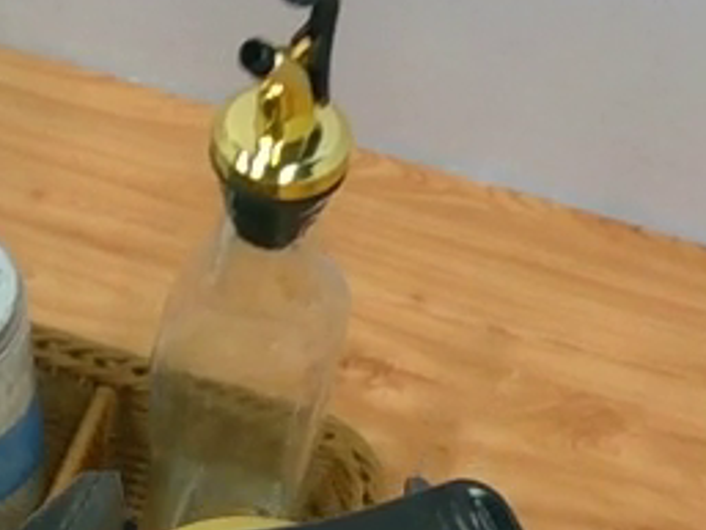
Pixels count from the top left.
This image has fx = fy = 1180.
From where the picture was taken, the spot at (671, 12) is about 0.581 m away.
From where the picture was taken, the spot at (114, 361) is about 0.490 m away.
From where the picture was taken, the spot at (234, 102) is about 0.296 m away.
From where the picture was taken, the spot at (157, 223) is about 0.618 m away.
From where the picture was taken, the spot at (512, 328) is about 0.621 m away.
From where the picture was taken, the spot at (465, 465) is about 0.562 m away.
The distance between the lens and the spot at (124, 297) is 0.586 m.
